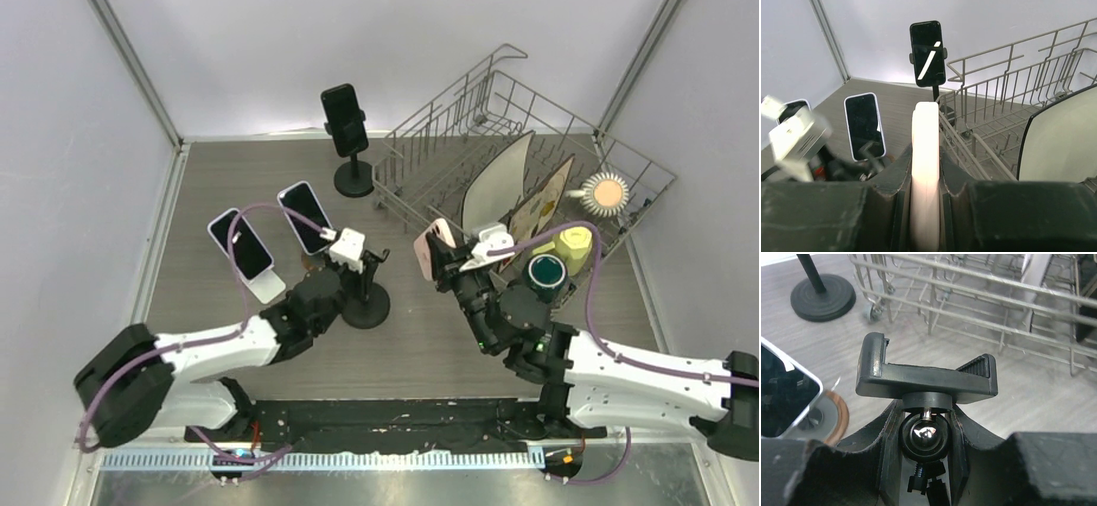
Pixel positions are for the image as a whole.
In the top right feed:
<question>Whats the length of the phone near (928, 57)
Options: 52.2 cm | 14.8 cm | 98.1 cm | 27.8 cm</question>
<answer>14.8 cm</answer>
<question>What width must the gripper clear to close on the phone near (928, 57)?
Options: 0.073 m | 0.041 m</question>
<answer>0.073 m</answer>
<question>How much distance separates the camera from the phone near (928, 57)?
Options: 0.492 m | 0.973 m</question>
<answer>0.492 m</answer>
